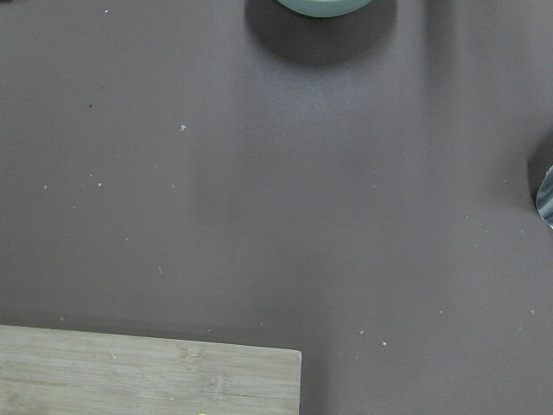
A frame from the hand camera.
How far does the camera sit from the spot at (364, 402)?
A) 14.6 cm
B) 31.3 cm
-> B) 31.3 cm
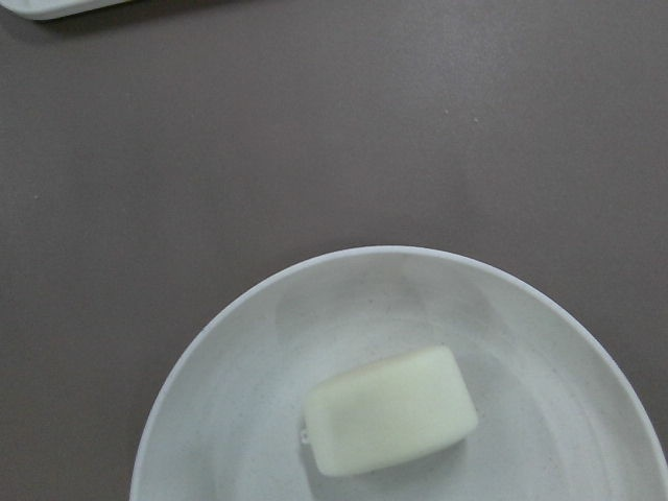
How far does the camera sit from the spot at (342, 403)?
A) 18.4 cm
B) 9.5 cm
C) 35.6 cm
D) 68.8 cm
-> A) 18.4 cm
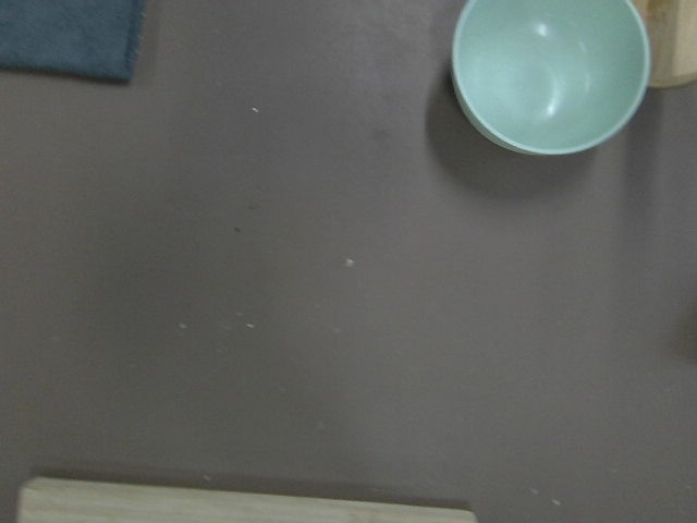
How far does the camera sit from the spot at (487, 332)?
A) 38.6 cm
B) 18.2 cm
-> A) 38.6 cm
